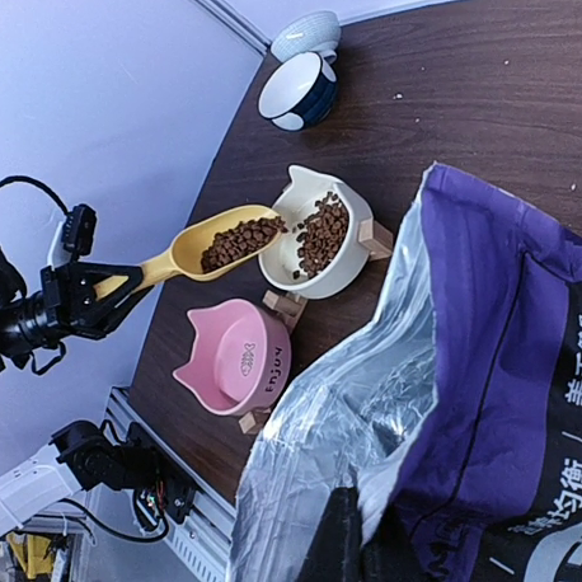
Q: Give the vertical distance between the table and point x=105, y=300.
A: 18.3 cm
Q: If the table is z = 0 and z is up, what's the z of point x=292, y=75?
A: 6.3 cm
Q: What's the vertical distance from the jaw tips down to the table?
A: 25.1 cm
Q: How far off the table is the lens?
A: 33.9 cm
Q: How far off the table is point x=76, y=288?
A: 21.0 cm
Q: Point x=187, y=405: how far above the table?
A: 0.0 cm
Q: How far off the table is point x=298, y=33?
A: 7.9 cm
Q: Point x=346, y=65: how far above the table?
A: 0.0 cm
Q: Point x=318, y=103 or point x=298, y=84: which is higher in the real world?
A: point x=298, y=84
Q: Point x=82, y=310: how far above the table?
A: 20.0 cm
